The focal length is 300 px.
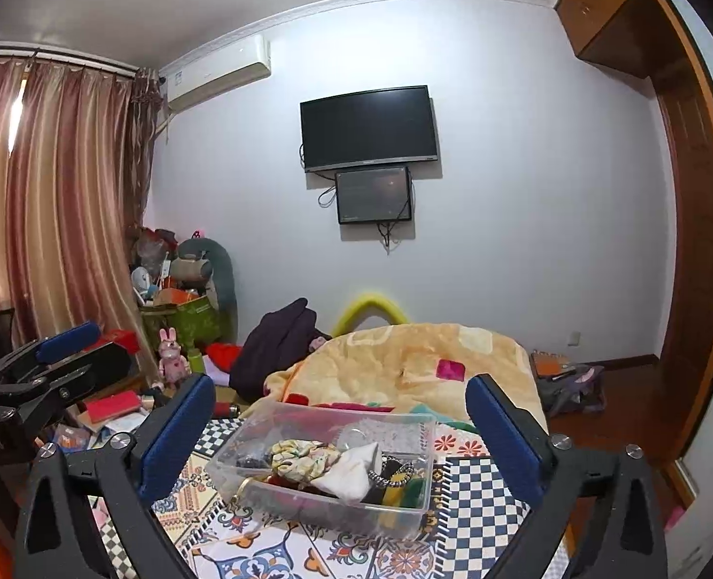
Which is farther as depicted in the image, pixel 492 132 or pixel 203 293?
pixel 203 293

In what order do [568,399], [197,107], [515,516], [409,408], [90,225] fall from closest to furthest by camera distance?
1. [515,516]
2. [409,408]
3. [568,399]
4. [90,225]
5. [197,107]

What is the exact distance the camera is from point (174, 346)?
1.07 metres

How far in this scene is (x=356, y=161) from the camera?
151.1 centimetres

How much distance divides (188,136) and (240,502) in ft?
7.49

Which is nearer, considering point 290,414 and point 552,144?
point 290,414

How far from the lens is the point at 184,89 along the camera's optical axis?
5.042 feet

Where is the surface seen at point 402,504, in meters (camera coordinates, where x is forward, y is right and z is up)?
(0.260, 0.052, -0.227)

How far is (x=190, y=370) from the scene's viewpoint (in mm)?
1119

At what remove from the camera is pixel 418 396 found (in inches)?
27.32

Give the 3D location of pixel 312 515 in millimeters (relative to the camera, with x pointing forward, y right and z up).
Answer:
(265, -44, -251)

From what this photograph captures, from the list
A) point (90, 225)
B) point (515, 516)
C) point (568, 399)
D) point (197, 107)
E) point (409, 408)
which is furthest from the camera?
point (197, 107)

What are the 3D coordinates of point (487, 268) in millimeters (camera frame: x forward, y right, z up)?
(1566, 724, 116)

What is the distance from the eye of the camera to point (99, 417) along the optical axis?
65.8 centimetres

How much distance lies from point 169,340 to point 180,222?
1.21 metres

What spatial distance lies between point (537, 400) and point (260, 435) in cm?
69.9

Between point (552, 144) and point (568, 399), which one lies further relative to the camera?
point (552, 144)

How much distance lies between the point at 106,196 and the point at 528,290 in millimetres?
2672

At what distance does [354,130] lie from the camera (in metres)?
1.47

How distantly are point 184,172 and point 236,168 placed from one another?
1.569 feet

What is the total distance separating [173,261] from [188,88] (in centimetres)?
125.9

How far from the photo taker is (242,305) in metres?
1.94

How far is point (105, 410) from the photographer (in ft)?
2.30
